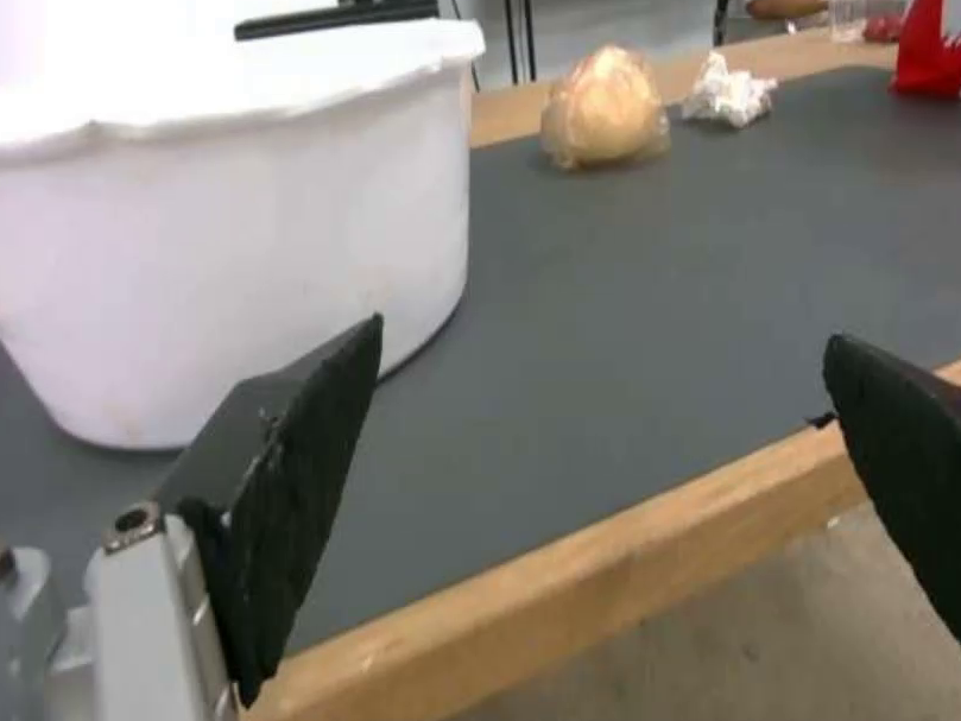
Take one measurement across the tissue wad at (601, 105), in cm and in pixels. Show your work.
True span ≈ 8.5 cm
Edges: (542, 116), (659, 95)
Apparent span = √((659 − 542)² + (116 − 95)²) = 119 px
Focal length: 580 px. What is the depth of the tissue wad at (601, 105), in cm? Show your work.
Depth = focal length × true span / apparent span = 580 × 8.5 / 119 = 41.4 cm
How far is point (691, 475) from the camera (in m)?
0.180
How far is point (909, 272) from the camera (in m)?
0.261
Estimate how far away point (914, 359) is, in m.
0.212
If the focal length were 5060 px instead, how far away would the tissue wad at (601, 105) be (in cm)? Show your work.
Depth = focal length × true span / apparent span = 5060 × 8.5 / 119 = 361.4 cm
